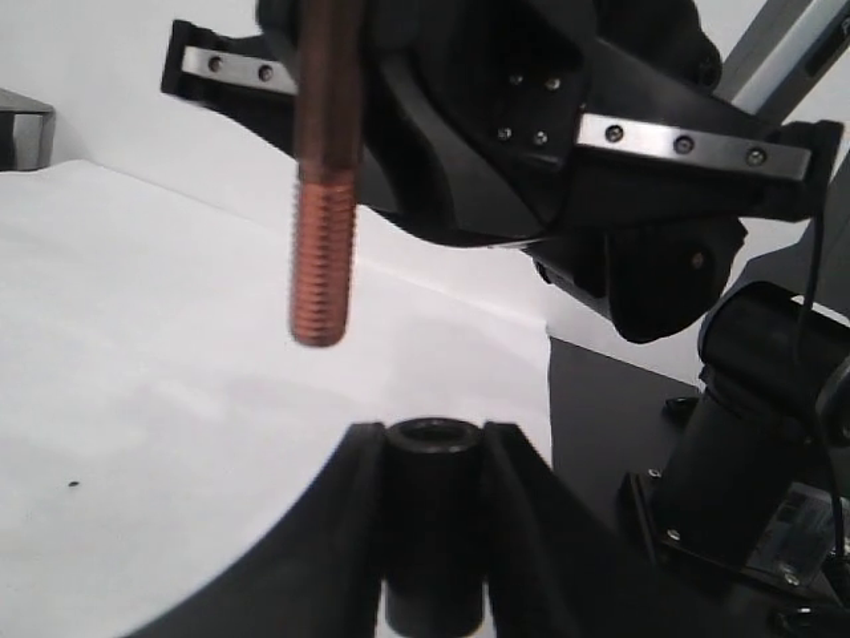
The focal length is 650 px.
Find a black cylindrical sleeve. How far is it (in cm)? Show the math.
Position in the image: (432, 533)
Endpoints: (385, 527), (481, 527)
Size in the image = 481 - 385 = 96 px
Physical size ~ 1.5 cm
Depth = focal length * physical size / size in the image = 650 * 1.5 / 96 = 10.2 cm
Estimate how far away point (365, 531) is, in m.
0.084
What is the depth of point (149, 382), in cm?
39.5
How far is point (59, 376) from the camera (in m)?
0.374
